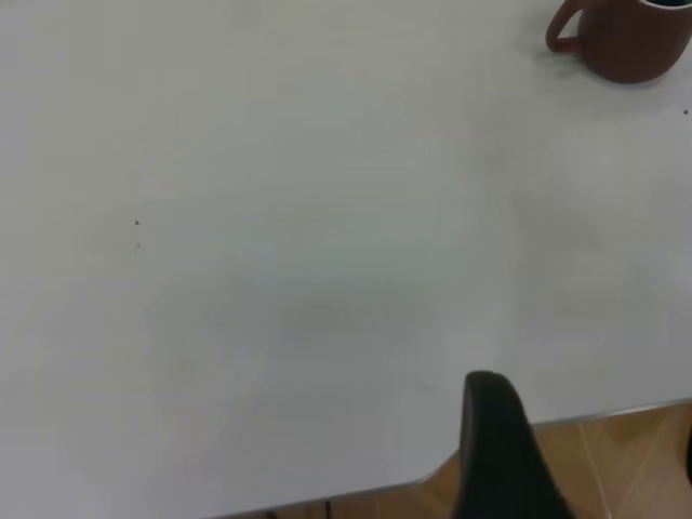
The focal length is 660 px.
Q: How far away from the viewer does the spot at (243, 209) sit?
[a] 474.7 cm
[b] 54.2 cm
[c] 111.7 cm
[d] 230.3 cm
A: [b]
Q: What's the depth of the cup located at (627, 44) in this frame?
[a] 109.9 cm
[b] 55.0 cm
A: [b]
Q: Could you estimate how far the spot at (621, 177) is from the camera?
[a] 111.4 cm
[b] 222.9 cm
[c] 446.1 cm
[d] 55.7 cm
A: [d]
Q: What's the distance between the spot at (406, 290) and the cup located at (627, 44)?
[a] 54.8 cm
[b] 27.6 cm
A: [b]
